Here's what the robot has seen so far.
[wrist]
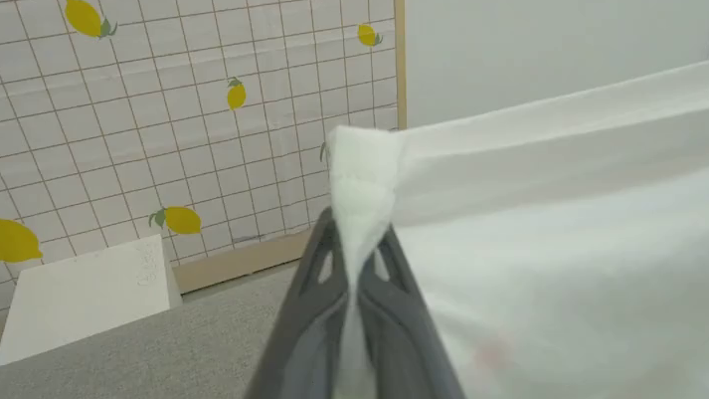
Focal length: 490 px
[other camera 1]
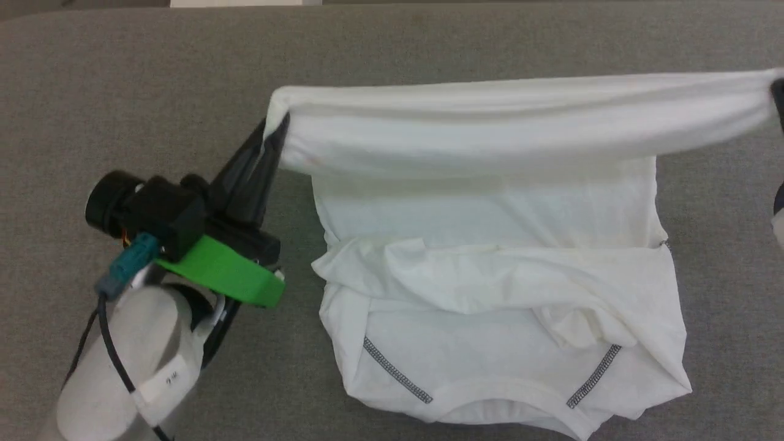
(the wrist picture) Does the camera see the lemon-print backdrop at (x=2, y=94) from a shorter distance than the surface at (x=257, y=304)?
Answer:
no
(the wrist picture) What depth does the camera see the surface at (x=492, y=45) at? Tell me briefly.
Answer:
Around 114.5 centimetres.
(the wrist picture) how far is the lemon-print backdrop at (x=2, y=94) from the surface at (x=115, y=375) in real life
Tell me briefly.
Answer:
Just about 53.1 centimetres.
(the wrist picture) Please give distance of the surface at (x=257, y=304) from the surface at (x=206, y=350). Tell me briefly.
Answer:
roughly 5.3 centimetres
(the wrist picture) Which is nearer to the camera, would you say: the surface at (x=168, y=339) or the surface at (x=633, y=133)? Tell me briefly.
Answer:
The surface at (x=633, y=133) is closer to the camera.
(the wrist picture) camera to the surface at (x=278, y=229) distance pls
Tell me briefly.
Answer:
Somewhere near 92.6 centimetres.
